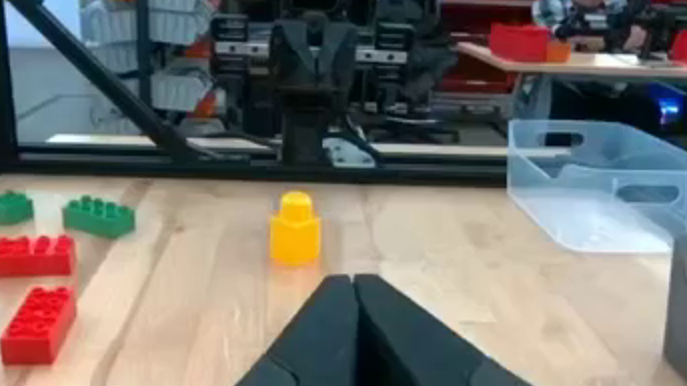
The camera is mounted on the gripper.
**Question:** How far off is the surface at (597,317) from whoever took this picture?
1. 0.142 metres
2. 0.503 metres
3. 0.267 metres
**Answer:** 2.

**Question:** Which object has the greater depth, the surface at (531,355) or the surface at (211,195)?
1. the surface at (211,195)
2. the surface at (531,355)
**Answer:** 1.

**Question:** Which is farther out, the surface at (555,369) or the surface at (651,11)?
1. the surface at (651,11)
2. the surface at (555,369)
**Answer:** 1.

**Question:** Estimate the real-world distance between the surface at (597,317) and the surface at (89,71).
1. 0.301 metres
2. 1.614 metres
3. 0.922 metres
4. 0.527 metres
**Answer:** 4.

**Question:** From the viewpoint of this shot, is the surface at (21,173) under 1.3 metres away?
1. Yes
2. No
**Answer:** 1.

